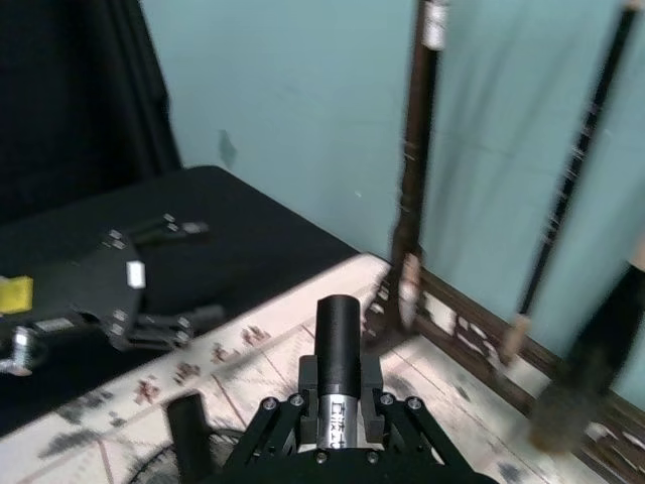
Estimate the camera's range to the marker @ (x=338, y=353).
6.3 inches
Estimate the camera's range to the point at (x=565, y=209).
7.3 inches
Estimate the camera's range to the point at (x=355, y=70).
16.2 inches
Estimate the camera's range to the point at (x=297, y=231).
21.8 inches
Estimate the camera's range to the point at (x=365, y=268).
18.8 inches
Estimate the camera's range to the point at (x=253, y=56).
21.2 inches
